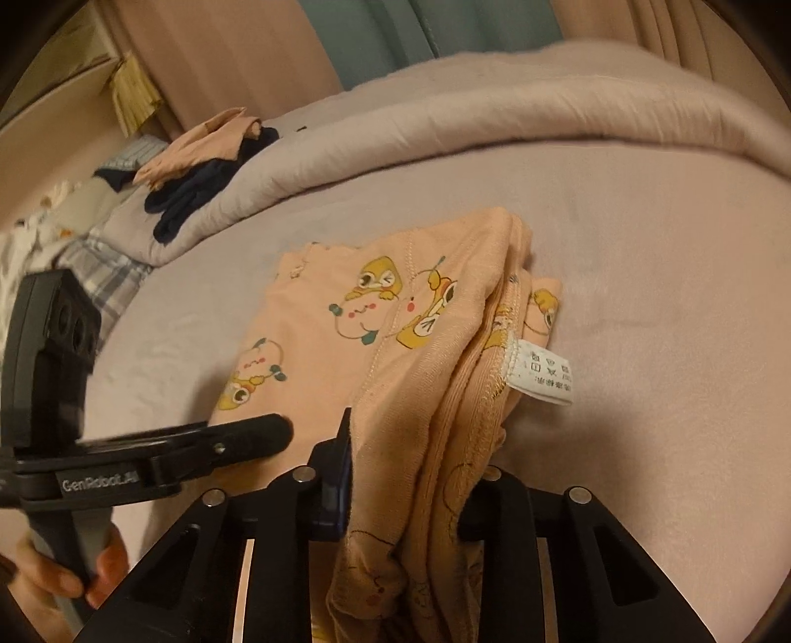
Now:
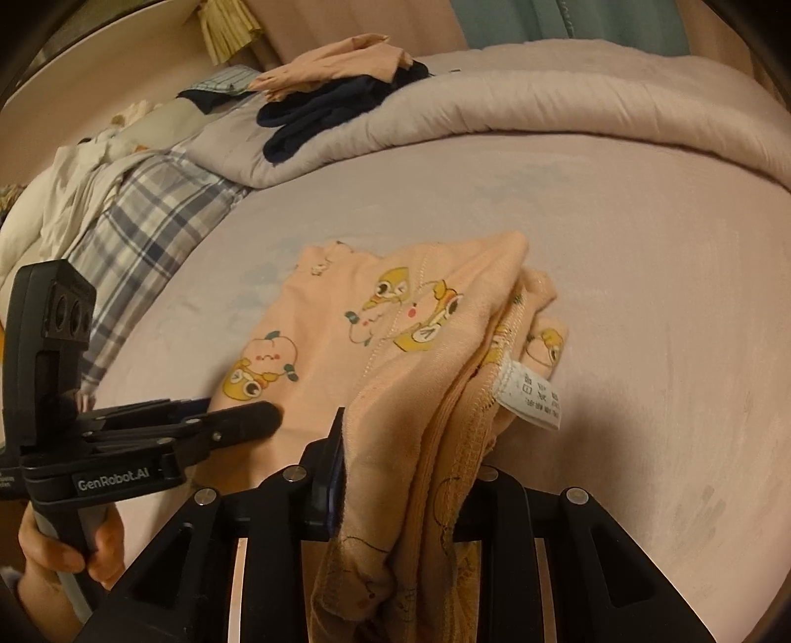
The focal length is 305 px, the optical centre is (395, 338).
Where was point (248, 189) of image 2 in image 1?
[151, 267]
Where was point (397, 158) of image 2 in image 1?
[242, 234]
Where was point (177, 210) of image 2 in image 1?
[97, 293]
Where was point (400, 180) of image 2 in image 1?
[231, 262]
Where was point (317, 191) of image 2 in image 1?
[186, 274]
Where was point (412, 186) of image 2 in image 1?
[234, 269]
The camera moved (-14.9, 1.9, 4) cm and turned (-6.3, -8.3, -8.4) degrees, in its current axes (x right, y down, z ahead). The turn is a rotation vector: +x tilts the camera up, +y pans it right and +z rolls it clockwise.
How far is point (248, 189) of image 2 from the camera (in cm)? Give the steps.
Same point in image 1: (151, 267)
Lens distortion: too large to triangulate
Depth by eye ≈ 57.6 cm
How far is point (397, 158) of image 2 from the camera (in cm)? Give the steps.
Same point in image 1: (242, 234)
Lens distortion: too large to triangulate
Depth by eye ≈ 37.3 cm
